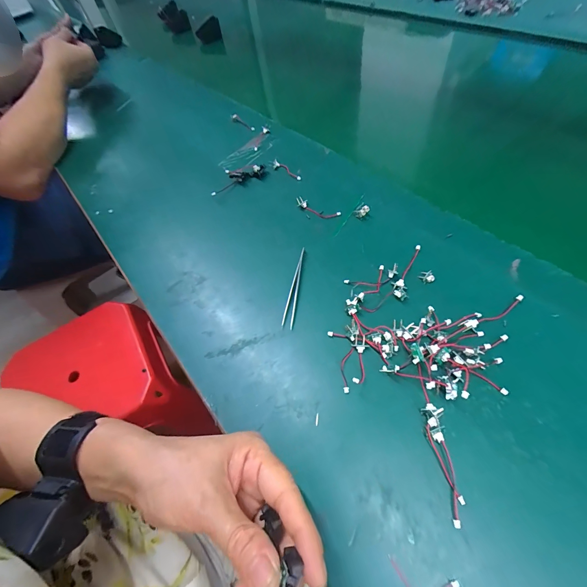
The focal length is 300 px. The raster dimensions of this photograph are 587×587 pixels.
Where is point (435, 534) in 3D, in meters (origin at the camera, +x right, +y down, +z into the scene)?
(0.098, 0.167, 0.207)

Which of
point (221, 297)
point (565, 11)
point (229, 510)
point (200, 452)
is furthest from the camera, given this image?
point (565, 11)

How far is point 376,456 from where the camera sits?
0.784 feet

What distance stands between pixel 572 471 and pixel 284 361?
0.230 metres

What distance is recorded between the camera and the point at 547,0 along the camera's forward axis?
0.761m

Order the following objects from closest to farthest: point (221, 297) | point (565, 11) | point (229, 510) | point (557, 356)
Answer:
point (229, 510), point (557, 356), point (221, 297), point (565, 11)

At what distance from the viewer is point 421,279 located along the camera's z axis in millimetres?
319

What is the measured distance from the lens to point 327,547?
212mm

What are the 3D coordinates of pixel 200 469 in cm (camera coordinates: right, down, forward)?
(-6.0, 11.3, 19.3)

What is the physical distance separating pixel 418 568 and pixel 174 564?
218 millimetres

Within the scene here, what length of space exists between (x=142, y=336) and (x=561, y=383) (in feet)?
2.552

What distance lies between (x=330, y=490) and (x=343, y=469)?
17 mm

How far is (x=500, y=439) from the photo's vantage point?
23.1 centimetres

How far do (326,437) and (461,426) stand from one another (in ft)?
0.354

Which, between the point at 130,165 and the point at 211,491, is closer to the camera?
the point at 211,491

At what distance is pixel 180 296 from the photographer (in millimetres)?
356

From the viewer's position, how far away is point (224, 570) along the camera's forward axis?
1.129 feet

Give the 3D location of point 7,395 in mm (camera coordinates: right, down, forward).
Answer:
(-268, 95, 280)

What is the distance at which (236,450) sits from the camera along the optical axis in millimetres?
205

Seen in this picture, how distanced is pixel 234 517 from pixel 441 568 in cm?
14.3

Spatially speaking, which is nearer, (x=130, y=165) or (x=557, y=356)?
(x=557, y=356)

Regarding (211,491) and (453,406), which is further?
(453,406)

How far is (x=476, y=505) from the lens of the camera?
210mm
